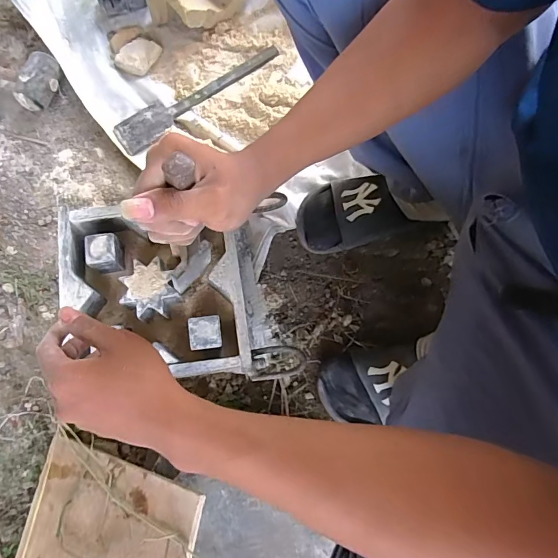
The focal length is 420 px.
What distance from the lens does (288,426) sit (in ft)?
0.95

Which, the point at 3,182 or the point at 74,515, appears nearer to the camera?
the point at 74,515

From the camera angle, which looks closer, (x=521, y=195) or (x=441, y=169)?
(x=521, y=195)

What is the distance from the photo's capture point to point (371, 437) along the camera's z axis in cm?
28.3

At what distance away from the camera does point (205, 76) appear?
0.73 m

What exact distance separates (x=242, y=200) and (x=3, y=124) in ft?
2.04

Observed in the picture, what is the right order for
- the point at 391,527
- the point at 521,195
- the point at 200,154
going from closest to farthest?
1. the point at 391,527
2. the point at 200,154
3. the point at 521,195

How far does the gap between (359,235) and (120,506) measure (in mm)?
493

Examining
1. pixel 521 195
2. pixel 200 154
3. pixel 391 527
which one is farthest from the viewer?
pixel 521 195

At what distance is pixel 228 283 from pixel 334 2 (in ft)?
1.03

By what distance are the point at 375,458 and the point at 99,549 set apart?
405mm

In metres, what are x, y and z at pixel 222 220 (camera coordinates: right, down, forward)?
(-0.043, -0.042, 0.296)

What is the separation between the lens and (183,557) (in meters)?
0.45

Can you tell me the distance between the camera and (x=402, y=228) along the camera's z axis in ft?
2.23

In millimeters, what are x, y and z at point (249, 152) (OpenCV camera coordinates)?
(-25, -98, 318)

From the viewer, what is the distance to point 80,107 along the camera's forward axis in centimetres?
68.9

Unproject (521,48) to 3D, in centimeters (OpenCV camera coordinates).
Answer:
(20.4, -20.0, 39.2)

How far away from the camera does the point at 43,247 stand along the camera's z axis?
626 millimetres

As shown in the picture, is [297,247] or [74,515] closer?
[74,515]

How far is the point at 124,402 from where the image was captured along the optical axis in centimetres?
28.9

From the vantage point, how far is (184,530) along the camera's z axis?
18.16 inches

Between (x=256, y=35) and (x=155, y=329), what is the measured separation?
572 millimetres

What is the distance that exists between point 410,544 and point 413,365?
1.112ft
